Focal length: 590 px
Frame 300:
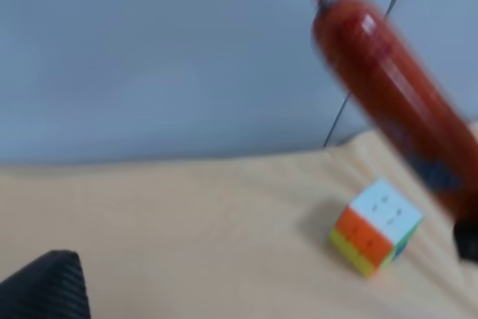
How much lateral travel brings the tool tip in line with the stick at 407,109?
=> right 3.2 centimeters
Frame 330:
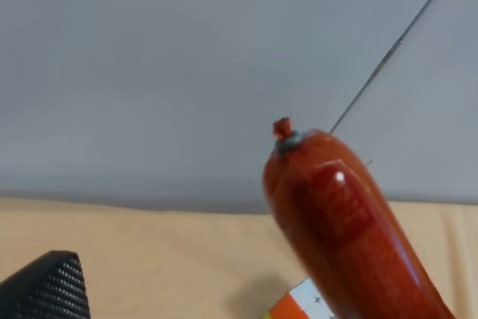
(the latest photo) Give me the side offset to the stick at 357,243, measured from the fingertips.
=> right 0.8 centimeters
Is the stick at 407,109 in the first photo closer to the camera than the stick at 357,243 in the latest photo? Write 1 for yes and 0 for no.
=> 0
